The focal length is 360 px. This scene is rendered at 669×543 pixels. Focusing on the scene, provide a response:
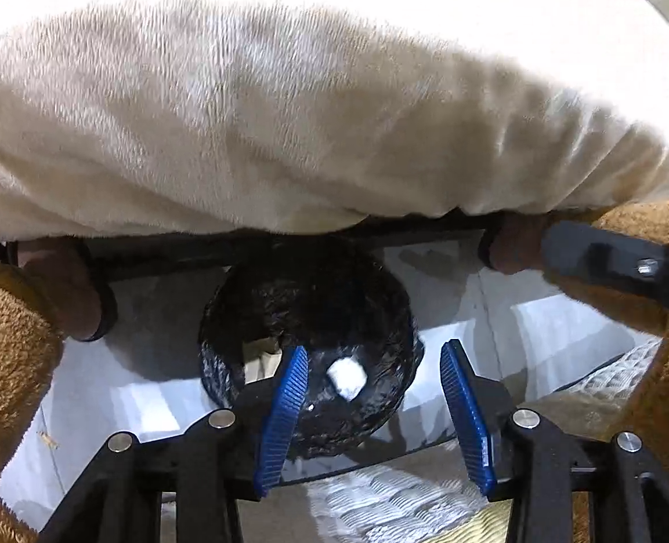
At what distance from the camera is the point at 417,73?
4.75 inches

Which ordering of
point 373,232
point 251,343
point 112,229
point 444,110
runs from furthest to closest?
point 373,232, point 251,343, point 112,229, point 444,110

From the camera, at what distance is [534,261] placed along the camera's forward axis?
0.443 m

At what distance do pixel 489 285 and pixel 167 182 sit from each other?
0.602m

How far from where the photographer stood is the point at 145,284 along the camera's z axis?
1.531 feet

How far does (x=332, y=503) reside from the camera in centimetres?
30.6

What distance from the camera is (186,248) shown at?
0.472 meters

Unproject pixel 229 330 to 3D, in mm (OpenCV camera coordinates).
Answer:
(-129, 72, 421)

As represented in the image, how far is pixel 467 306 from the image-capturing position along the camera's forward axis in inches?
23.61

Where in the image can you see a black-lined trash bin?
(311, 341)

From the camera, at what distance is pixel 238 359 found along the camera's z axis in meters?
0.444

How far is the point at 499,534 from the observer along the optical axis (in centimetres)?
20.1

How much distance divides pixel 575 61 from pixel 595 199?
23.9cm

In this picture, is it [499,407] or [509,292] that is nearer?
[499,407]

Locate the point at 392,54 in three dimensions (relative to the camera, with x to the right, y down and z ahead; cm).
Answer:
(1.9, -7.8, 11.1)

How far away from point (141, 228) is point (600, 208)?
43.7 centimetres

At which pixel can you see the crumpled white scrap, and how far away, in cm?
[347,377], 48.8 cm

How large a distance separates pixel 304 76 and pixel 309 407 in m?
0.438

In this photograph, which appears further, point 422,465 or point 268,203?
point 422,465
